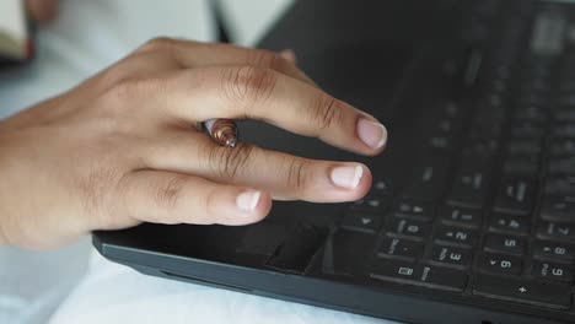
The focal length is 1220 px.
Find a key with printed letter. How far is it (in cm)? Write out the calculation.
Pixel: (419, 275)
Opposite edges: (372, 269), (466, 281)
Size in pixels = √((466 - 372)² + (281 - 269)²) = 95 px
Physical size ≈ 3.0 cm
Depth = focal length × physical size / size in pixels = 1220 × 3.0 / 95 = 38.5 cm
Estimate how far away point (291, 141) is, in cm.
47.8
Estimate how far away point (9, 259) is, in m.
0.507
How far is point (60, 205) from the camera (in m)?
0.443
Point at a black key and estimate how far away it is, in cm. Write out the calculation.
Pixel: (524, 291)
Opposite edges: (474, 284), (570, 297)
Size in pixels = √((570 - 474)² + (297 - 284)²) = 97 px
Physical size ≈ 3.1 cm
Depth = focal length × physical size / size in pixels = 1220 × 3.1 / 97 = 39.0 cm
